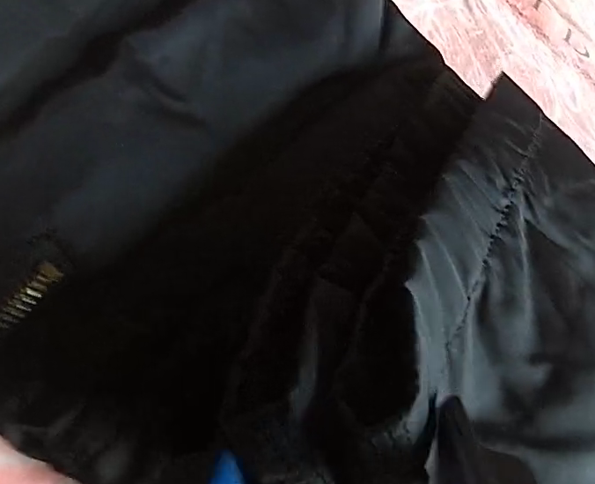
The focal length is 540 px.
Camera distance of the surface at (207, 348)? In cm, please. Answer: 13
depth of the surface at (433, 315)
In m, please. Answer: 0.12
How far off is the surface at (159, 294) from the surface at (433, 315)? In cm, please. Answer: 7
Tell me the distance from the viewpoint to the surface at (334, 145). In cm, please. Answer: 18
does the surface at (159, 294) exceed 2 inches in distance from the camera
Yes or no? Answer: yes
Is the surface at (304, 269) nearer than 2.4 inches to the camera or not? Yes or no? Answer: no
